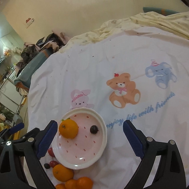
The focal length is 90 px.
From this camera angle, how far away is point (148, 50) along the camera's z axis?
338 mm

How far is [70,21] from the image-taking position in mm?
1041

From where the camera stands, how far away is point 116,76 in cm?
33.1

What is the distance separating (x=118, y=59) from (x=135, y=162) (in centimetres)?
40.2

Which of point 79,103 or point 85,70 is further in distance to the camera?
point 85,70

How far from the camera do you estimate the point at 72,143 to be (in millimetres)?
255

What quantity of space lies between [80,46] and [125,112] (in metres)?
0.649

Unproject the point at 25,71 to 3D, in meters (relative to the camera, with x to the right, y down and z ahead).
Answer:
(-0.460, -0.158, 0.456)

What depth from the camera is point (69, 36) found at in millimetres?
1183

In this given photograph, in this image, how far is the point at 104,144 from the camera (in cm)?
19.7

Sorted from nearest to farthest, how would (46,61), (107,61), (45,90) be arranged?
(107,61) → (45,90) → (46,61)

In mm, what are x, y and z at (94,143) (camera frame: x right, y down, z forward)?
(3, 138, 229)

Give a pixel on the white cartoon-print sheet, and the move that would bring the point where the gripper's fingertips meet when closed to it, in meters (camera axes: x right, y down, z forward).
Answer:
(123,87), offset (0.101, -0.064, 0.163)

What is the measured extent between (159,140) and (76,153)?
23.4 centimetres

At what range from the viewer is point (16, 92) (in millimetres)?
1858

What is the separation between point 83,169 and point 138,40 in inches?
25.74

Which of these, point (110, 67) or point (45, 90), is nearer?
point (110, 67)

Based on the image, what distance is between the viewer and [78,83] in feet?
1.336
